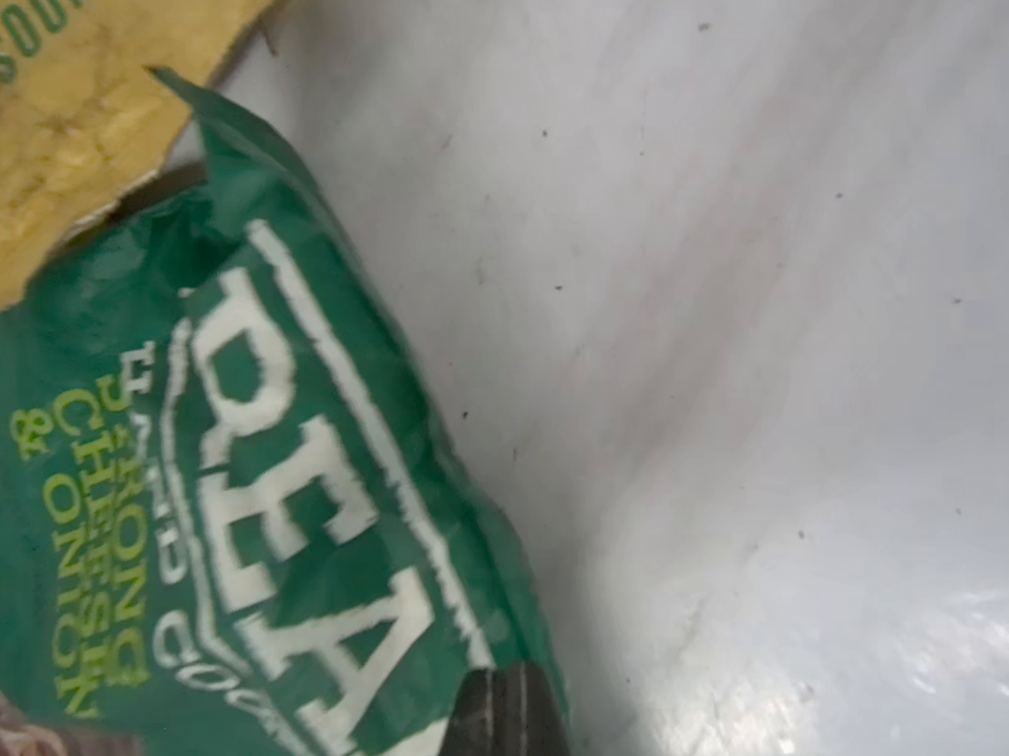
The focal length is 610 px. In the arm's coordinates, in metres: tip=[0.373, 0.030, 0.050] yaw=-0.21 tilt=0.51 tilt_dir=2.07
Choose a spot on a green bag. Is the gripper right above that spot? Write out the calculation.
Green bag: pixel (154, 577)
Where the gripper would land: (564, 597)
Gap right in the image ~ -0.087 m
Gap up in the image ~ -0.001 m
Image right, in the arm's axes = (cos(yaw), sin(yaw)) = (cos(-0.21), sin(-0.21)) = (0.978, -0.208)
Image up, in the arm's axes = (-sin(yaw), cos(yaw)) = (0.208, 0.978)
Move = gap right * image right + gap up * image up = -0.087 * (0.978, -0.208) + (-0.001) * (0.208, 0.978) = (-0.085, 0.017) m
Goal = tip + move = (0.373, 0.030) + (-0.085, 0.017) = (0.288, 0.047) m
Length of the move = sqrt((-0.085)**2 + 0.017**2) = 0.087 m
Lined up (within 0.02 m)? 0.087 >= 0.02, so no
